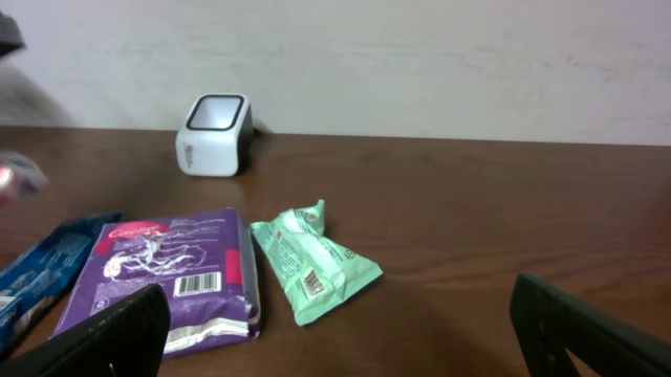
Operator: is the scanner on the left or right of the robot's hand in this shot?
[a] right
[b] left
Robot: [b] left
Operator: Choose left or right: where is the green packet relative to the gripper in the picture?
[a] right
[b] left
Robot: [b] left
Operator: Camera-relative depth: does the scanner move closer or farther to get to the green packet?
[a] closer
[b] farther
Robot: [a] closer
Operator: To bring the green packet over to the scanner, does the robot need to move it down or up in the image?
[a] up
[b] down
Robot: [a] up
